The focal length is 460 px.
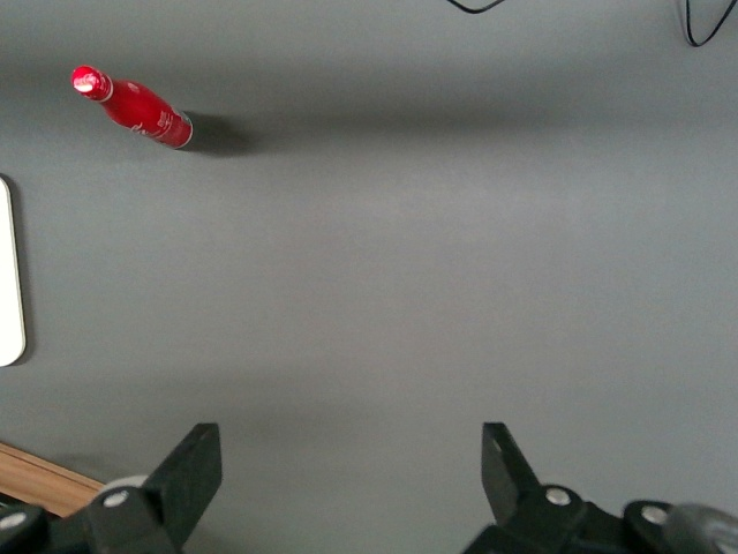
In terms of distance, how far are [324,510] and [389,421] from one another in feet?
0.518

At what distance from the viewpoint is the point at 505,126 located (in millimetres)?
587

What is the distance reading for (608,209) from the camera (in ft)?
1.993

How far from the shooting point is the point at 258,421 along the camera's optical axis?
62.3 centimetres

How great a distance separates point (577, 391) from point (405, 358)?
9.65 inches

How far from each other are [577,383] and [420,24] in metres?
0.516

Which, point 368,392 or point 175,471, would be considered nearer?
point 175,471

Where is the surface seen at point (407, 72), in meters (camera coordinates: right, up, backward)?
(0.039, 0.252, -0.573)

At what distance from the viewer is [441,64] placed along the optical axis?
573 millimetres

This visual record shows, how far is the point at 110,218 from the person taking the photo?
57.9cm

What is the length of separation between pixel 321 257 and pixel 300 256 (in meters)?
0.027

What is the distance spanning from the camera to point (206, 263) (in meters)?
0.593

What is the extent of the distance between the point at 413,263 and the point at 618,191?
0.286 metres

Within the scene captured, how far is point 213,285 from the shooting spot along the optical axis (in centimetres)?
59.7

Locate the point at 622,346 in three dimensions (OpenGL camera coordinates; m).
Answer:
(0.339, -0.101, -0.635)

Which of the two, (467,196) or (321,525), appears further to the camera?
(321,525)

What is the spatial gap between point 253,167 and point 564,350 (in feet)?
1.577

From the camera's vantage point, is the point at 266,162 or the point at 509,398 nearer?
the point at 266,162

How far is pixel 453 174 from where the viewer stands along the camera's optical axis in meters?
0.593

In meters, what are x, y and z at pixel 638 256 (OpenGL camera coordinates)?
(0.353, 0.023, -0.619)

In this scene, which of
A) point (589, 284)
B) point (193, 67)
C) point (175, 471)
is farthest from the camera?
point (589, 284)

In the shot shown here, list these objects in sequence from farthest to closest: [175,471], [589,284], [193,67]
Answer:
1. [589,284]
2. [193,67]
3. [175,471]

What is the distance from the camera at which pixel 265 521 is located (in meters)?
0.646
